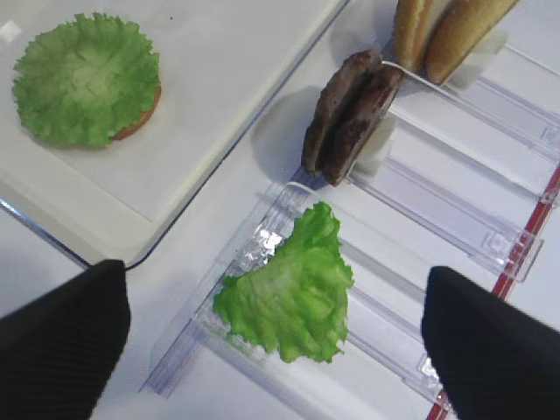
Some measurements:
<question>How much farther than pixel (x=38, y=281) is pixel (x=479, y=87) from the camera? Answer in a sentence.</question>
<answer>That's about 0.052 m.</answer>
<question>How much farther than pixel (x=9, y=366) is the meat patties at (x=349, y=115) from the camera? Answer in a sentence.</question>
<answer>That's about 0.189 m.</answer>
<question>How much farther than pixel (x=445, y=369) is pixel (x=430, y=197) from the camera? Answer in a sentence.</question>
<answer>That's about 0.226 m.</answer>
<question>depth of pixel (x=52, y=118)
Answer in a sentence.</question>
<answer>It's roughly 0.327 m from the lens.</answer>
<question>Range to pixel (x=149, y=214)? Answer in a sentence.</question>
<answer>The camera is 0.325 m from pixel (x=149, y=214).</answer>
